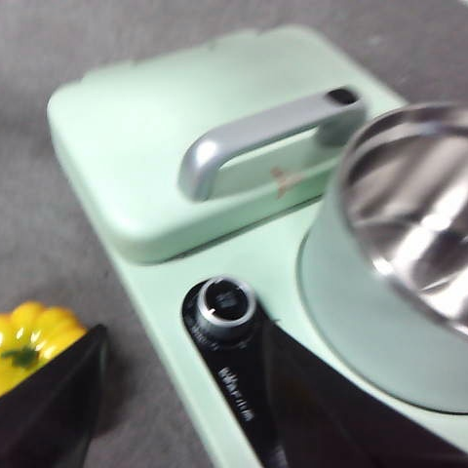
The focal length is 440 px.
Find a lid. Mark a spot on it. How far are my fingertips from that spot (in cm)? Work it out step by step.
Where the fingertips would meet: pixel (187, 338), depth ≈ 12.3 cm
Lid: pixel (136, 126), depth ≈ 31.6 cm
Ahead = object depth − fingertip depth = 31.6 − 12.3 = 19.3 cm
Right of the fingertips ≈ -3.6 cm
Down from the fingertips ≈ -10.6 cm
Straight-line distance = √(ahead² + right² + down²) = √(19.3² + (-3.6)² + (-10.6)²) = 22.3 cm
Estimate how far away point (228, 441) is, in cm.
22.9
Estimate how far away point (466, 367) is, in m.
0.195
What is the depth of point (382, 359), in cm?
22.7
